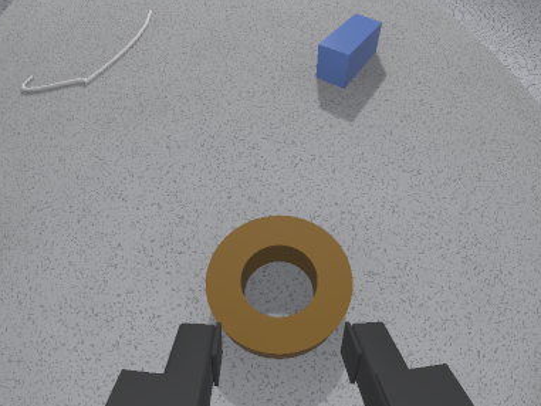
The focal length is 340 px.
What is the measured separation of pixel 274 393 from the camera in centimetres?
12.9

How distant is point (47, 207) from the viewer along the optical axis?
0.183 metres

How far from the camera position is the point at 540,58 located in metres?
1.454

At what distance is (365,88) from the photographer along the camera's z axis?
231 mm

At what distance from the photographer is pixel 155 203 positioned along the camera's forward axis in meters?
0.182

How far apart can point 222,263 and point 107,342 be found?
7.1 cm

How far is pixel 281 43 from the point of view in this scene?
0.871ft

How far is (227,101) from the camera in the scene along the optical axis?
0.225 m

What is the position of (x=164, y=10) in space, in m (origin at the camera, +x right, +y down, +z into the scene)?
(-0.113, -0.209, 0.316)

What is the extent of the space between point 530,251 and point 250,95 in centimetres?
20.8

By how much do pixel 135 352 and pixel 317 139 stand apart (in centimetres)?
15.6

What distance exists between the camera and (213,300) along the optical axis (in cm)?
13.4

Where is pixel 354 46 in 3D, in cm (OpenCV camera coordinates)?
(5.8, -10.8, 21.3)

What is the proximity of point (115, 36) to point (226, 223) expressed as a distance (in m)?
0.254
